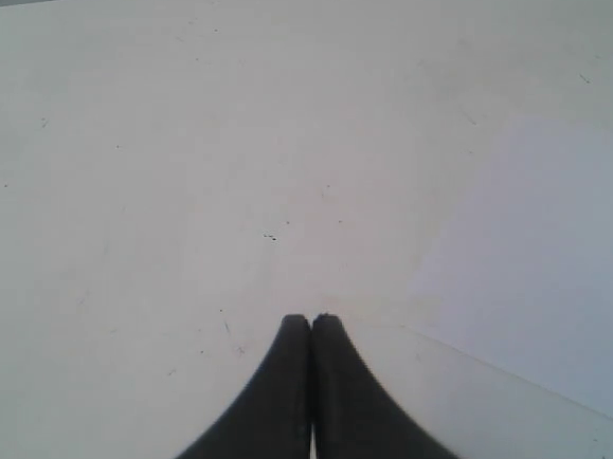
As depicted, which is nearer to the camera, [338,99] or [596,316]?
[596,316]

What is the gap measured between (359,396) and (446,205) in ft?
0.870

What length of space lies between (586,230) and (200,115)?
298mm

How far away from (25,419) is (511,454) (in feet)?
0.727

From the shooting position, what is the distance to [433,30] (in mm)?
507

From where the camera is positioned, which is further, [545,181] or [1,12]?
[1,12]

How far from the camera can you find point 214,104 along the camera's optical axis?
1.467ft

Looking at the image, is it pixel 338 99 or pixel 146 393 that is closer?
pixel 146 393

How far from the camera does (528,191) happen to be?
333 millimetres

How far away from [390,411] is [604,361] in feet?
0.700

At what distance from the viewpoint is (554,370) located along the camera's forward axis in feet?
0.809

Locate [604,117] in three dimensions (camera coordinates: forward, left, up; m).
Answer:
(0.381, -0.216, 0.081)

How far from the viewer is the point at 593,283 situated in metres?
0.279

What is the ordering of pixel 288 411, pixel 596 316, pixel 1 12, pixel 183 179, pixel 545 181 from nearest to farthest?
pixel 288 411
pixel 596 316
pixel 545 181
pixel 183 179
pixel 1 12

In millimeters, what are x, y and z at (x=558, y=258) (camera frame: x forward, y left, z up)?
(294, -140, -16)

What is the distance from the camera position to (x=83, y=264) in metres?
0.325

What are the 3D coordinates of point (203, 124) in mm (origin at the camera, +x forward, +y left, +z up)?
(426, 84, 87)

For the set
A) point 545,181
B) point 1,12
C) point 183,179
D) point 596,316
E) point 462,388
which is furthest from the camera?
point 1,12

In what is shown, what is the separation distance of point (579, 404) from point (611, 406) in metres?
0.013

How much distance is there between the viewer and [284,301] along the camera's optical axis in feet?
0.947

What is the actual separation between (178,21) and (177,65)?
106 mm

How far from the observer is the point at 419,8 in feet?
1.786

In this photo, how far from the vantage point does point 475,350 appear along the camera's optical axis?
25.8 centimetres
